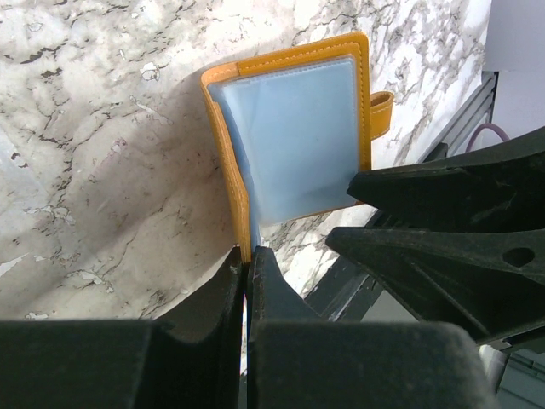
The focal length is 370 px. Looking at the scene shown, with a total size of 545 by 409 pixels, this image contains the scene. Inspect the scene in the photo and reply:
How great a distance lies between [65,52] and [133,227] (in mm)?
75

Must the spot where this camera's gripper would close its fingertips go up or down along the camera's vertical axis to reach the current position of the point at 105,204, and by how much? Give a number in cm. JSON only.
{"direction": "up", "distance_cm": 2.0}

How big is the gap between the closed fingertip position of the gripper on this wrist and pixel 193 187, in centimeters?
5.8

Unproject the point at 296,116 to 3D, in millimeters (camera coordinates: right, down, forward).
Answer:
(12, -42, 177)

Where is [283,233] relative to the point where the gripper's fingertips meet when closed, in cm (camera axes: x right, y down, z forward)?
(1.7, 0.1, 11.4)

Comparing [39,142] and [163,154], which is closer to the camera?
[39,142]

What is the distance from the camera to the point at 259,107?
0.171 metres

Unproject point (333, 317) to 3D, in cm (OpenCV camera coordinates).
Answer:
(6.0, 11.2, 36.6)

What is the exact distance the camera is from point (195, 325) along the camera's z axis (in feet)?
0.238

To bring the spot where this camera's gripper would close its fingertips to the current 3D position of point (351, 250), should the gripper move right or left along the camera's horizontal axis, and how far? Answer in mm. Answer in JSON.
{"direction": "right", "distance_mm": 47}

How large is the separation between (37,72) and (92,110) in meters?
0.022

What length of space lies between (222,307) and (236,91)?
0.109 m

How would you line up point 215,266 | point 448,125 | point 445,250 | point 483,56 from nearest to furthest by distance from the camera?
1. point 445,250
2. point 215,266
3. point 448,125
4. point 483,56

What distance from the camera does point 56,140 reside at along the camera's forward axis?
0.436 feet

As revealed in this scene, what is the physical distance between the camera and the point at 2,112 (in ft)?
0.388

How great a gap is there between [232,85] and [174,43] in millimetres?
31

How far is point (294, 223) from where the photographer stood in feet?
0.885

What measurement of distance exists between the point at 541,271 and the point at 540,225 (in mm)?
61

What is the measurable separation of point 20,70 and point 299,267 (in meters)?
0.223

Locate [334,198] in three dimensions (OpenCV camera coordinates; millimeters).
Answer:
(36, -3, 216)

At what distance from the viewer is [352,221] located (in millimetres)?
344

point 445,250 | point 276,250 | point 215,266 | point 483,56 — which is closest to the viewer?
point 445,250

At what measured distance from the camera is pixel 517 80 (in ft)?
1.912

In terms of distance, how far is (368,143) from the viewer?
0.194 meters

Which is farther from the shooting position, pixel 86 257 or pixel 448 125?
pixel 448 125

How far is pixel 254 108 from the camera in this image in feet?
0.560

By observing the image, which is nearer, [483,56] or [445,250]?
[445,250]
